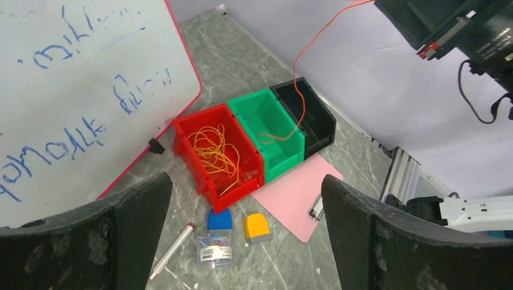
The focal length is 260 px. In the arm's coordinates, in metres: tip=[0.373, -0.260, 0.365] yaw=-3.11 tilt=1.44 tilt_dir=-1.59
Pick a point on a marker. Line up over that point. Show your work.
Marker: at (186, 232)
Spot straight below the gripper: (173, 259)
Offset right in the image: about 0.012 m
Offset up in the image: about 0.044 m
Image right, in the arm's axes = (cos(yaw), sin(yaw)) = (cos(-3.11), sin(-3.11)) = (-1.000, -0.032)
Image up, in the arm's axes = (-sin(yaw), cos(yaw)) = (0.032, -1.000)
Move = offset right * image right + offset up * image up = 0.012 * (-1.000, -0.032) + 0.044 * (0.032, -1.000) = (-0.011, -0.044) m
New position = tip + move = (0.373, -0.260) + (-0.011, -0.044) = (0.362, -0.304) m
Distance to move = sqrt((-0.011)^2 + (-0.044)^2) = 0.045 m
Lined up before moving (within 0.02 m)? 0.045 >= 0.02, so no
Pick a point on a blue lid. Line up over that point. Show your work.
Blue lid: at (219, 220)
Spot straight below the gripper: (173, 259)
Offset right in the image: about 0.068 m
Offset up in the image: about 0.068 m
Image right, in the arm's axes = (cos(yaw), sin(yaw)) = (cos(-3.11), sin(-3.11)) = (-1.000, -0.032)
Image up, in the arm's axes = (-sin(yaw), cos(yaw)) = (0.032, -1.000)
Move = offset right * image right + offset up * image up = 0.068 * (-1.000, -0.032) + 0.068 * (0.032, -1.000) = (-0.066, -0.070) m
New position = tip + move = (0.373, -0.260) + (-0.066, -0.070) = (0.307, -0.330) m
Distance to move = sqrt((-0.066)^2 + (-0.070)^2) = 0.096 m
Lined up before moving (within 0.02 m)? 0.096 >= 0.02, so no
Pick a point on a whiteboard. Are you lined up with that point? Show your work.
Whiteboard: at (100, 78)
Spot straight below the gripper: (173, 259)
Offset right in the image: about -0.157 m
Offset up in the image: about 0.215 m
Image right, in the arm's axes = (cos(yaw), sin(yaw)) = (cos(-3.11), sin(-3.11)) = (-1.000, -0.032)
Image up, in the arm's axes = (-sin(yaw), cos(yaw)) = (0.032, -1.000)
Move = offset right * image right + offset up * image up = -0.157 * (-1.000, -0.032) + 0.215 * (0.032, -1.000) = (0.164, -0.210) m
New position = tip + move = (0.373, -0.260) + (0.164, -0.210) = (0.537, -0.470) m
Distance to move = sqrt(0.164^2 + (-0.210)^2) = 0.266 m
Lined up (within 0.02 m)? 0.266 >= 0.02, so no
